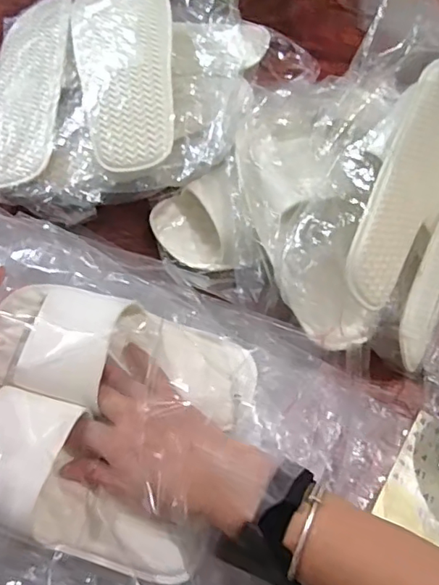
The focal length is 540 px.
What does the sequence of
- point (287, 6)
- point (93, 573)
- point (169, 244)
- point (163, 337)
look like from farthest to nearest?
point (287, 6), point (169, 244), point (163, 337), point (93, 573)

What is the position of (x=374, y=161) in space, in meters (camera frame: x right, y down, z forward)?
(0.122, -0.104, 0.433)

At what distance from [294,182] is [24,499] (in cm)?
32.8

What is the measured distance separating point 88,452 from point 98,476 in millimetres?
19

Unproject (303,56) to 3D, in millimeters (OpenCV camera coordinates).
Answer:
(82, -235, 535)

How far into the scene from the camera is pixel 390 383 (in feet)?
1.655

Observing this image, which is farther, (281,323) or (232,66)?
(232,66)

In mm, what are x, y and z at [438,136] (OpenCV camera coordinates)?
(183, -131, 461)

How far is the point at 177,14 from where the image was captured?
556 mm

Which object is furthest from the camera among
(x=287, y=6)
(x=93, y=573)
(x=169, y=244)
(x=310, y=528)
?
(x=287, y=6)

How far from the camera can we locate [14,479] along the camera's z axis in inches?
14.53

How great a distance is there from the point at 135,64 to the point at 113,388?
0.981 feet

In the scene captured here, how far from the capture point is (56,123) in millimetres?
497

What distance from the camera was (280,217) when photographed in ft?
1.519

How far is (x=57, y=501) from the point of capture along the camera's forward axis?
414 mm

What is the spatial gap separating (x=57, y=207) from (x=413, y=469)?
0.400 m

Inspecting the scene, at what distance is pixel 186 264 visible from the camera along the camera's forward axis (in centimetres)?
50.6

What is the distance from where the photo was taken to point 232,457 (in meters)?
0.371

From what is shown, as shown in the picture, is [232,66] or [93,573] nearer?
[93,573]

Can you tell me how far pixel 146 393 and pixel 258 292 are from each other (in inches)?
5.53

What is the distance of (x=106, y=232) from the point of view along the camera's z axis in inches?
21.23

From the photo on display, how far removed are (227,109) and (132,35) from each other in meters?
0.122

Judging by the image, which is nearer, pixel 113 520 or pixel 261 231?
pixel 113 520
